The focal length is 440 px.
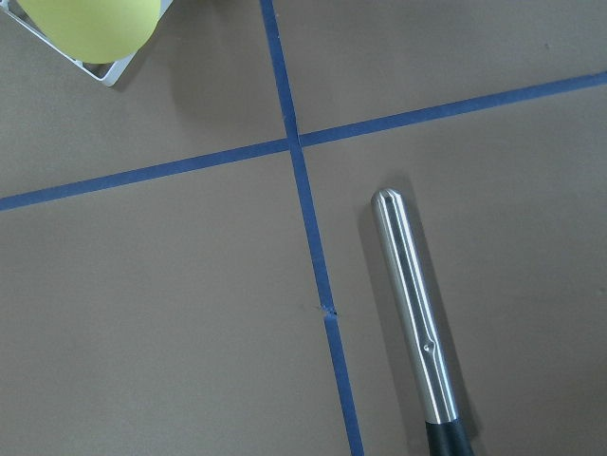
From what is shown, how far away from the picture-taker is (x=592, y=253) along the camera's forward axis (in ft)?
1.10

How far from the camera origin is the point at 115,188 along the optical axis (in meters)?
0.35

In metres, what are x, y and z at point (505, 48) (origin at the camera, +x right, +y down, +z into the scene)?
(0.156, -0.141, 0.341)

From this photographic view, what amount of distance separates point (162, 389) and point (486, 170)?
30.5 centimetres

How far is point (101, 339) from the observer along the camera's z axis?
35.2cm

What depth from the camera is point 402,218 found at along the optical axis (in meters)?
0.33

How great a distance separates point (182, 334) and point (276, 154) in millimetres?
161

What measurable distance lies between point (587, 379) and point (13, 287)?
45.6cm

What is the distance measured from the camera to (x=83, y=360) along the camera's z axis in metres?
0.35

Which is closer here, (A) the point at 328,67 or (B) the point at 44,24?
(B) the point at 44,24

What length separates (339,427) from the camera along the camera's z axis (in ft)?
1.12

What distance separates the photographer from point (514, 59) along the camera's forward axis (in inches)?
13.42

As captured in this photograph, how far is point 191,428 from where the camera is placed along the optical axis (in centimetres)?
34.7

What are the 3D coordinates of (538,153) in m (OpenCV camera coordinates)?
(0.180, -0.059, 0.339)

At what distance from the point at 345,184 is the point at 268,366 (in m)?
0.15

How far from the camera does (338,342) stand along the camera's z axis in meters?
0.34

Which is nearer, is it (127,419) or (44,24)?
(44,24)

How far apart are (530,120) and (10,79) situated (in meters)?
0.42

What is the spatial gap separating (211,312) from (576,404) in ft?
0.94

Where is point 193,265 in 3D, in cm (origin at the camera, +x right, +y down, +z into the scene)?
(-8.7, 2.8, 35.0)

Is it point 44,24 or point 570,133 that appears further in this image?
point 570,133
